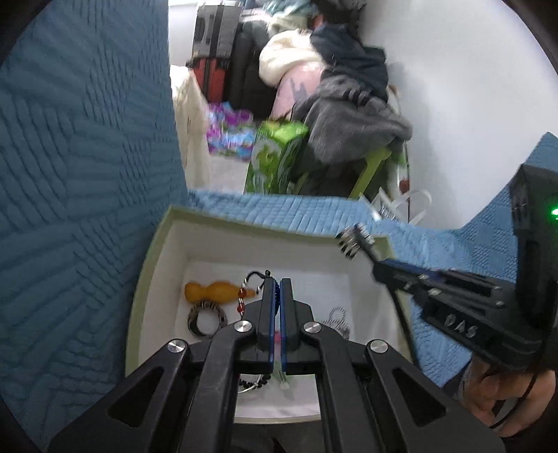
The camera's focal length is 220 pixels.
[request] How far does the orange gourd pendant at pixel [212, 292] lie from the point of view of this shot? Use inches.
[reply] 9.3 inches
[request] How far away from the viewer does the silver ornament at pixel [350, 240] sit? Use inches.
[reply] 6.9 inches
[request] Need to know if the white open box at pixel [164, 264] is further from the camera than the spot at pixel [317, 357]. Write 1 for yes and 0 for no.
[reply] 1
